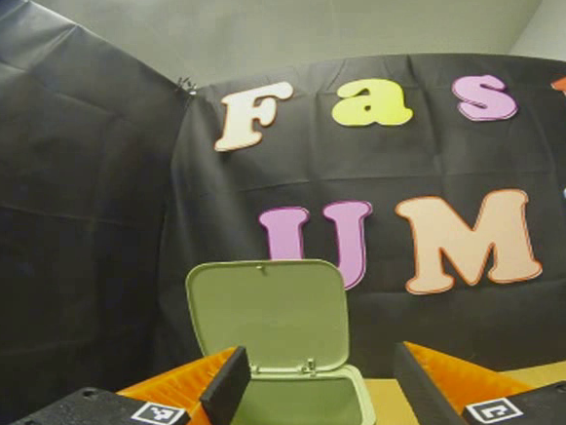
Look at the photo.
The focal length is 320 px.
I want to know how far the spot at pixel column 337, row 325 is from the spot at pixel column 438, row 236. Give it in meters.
About 0.472 meters.
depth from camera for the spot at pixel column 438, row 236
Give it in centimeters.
About 68.2 centimeters.
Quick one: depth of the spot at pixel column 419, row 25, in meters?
About 1.425 meters.
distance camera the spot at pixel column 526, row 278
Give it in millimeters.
About 577 millimeters.
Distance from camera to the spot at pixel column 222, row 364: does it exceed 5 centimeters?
Yes.
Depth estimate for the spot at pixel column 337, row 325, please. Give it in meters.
About 0.344 meters.
